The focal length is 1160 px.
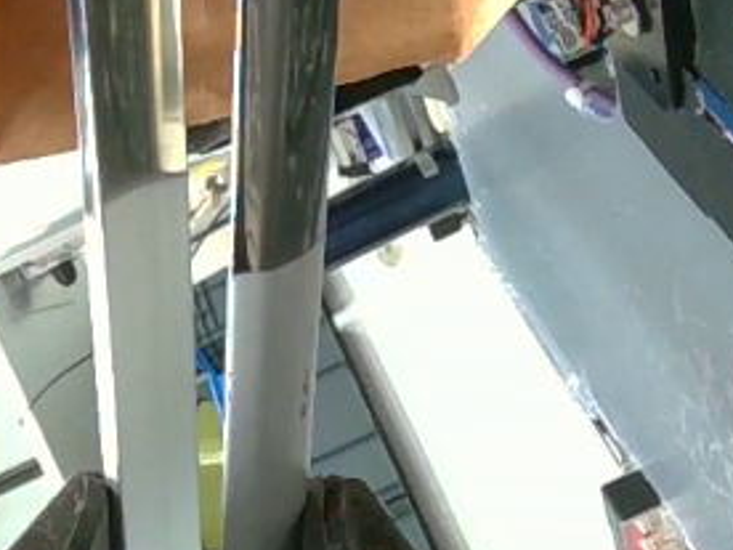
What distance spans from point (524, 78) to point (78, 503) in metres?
0.51

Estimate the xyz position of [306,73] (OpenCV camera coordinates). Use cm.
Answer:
(-0.5, -1.7, 10.0)

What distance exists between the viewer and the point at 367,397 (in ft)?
9.47

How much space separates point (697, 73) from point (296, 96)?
304 millimetres

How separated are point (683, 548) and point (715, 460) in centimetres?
21.0

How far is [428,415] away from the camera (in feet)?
9.39

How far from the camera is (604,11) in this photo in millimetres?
395

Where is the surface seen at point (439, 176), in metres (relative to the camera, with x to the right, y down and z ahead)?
(0.058, -0.079, 0.960)

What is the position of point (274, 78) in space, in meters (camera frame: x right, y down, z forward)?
(-0.008, -0.017, 0.099)

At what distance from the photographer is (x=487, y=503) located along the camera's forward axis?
2.80m

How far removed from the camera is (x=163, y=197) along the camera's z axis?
0.348 ft

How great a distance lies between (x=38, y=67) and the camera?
23.2cm

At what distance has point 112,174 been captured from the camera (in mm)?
104

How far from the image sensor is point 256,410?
112 mm

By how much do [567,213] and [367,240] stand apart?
33.9cm

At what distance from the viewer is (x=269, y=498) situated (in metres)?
0.12
